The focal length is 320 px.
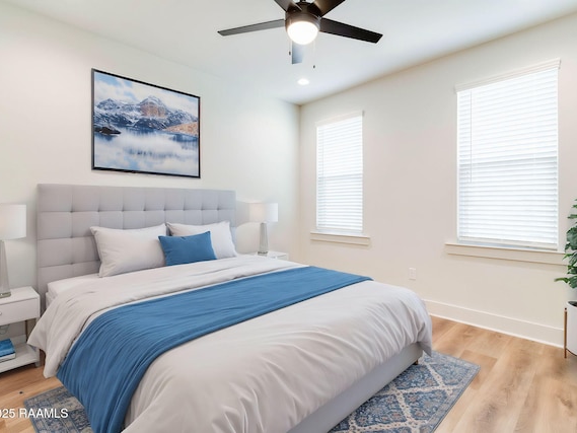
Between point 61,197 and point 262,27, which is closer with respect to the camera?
point 262,27

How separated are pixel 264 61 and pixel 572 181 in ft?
10.0

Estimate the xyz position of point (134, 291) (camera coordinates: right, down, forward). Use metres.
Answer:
(-0.97, 0.47, 2.05)

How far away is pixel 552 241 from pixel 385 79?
8.03 ft

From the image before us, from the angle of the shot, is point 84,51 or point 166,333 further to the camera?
point 84,51

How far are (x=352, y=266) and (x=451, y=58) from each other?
2.64 metres

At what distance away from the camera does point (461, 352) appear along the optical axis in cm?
256

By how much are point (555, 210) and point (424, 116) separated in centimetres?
154

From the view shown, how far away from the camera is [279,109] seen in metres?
4.59

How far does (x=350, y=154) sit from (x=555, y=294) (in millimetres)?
2637

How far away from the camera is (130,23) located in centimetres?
279

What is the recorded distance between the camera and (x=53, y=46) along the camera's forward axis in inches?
110

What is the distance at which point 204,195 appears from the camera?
145 inches

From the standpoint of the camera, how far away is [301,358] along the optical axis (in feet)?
4.69

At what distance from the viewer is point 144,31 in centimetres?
291

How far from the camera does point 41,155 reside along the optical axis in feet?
9.02

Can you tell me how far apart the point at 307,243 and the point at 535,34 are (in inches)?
136

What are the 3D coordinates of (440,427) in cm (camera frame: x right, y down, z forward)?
(83, 115, 171)

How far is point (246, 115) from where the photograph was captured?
165 inches

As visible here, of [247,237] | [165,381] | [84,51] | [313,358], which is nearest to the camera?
[165,381]

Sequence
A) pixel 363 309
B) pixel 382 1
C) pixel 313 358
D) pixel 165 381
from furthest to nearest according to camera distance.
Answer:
pixel 382 1 > pixel 363 309 > pixel 313 358 > pixel 165 381

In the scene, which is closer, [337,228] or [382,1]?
[382,1]

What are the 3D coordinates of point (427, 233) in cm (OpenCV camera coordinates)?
(153, 19, 344)
